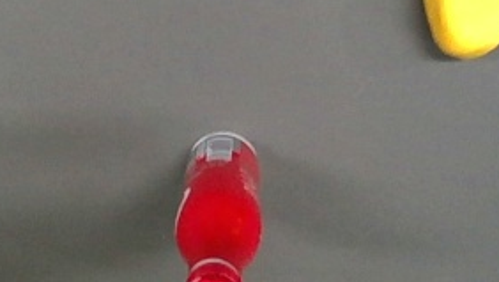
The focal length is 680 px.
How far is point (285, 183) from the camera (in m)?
0.51
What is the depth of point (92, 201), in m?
0.53
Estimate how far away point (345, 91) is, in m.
0.49
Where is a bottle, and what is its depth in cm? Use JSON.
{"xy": [218, 227], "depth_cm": 37.1}
